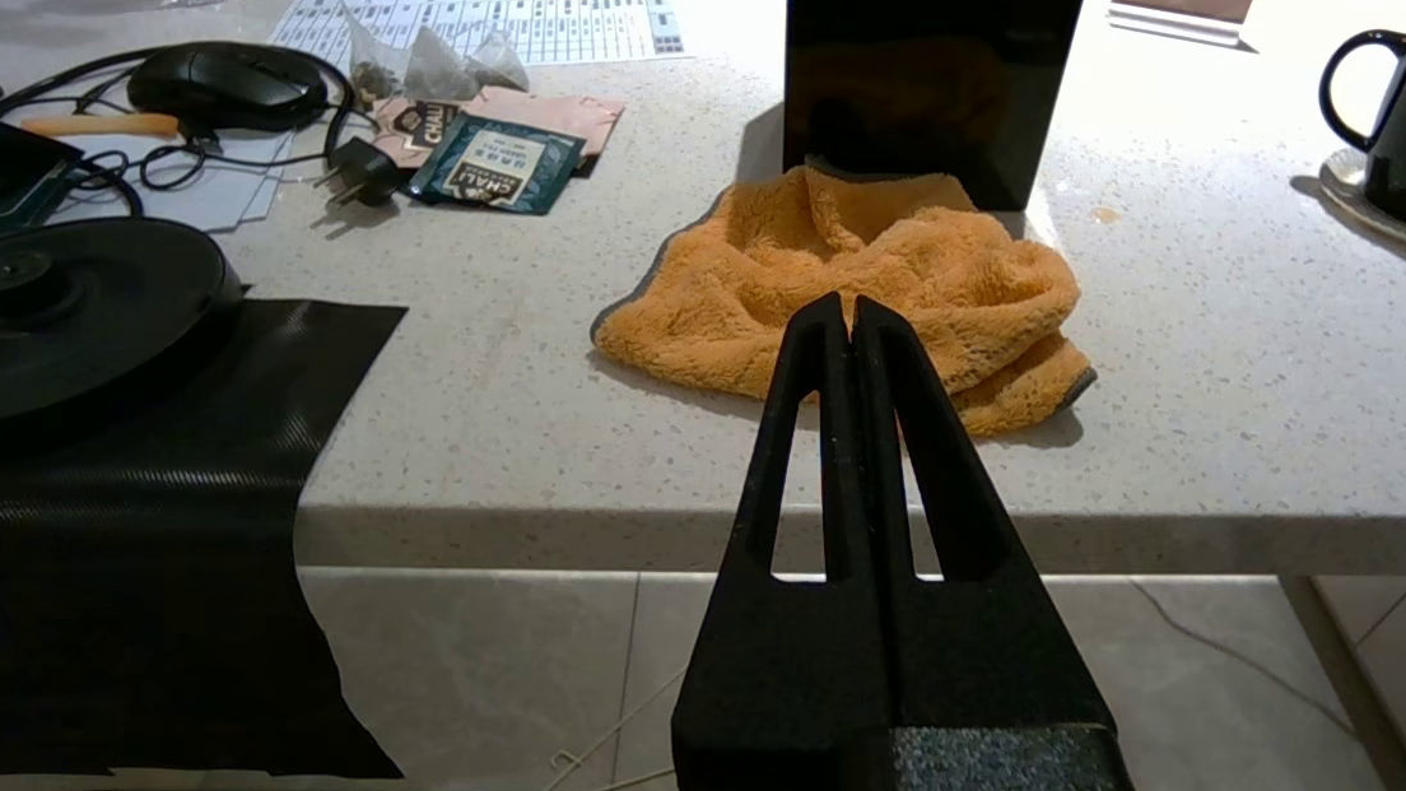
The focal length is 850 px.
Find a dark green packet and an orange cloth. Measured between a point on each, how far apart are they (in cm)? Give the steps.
Dark green packet: at (501, 164), depth ≈ 45.4 cm
Orange cloth: at (806, 235), depth ≈ 40.5 cm
Difference in the image plane ≈ 16.9 cm
Depth difference = 45.4 - 40.5 = 4.9 cm
Straight-line distance = √(difference in the image plane² + depth difference²) = √(16.9² + 4.9²) = 17.6 cm
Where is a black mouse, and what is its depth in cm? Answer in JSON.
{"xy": [229, 85], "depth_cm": 48.4}
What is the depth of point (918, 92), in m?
0.40
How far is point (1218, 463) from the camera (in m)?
0.32
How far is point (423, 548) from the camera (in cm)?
30.8
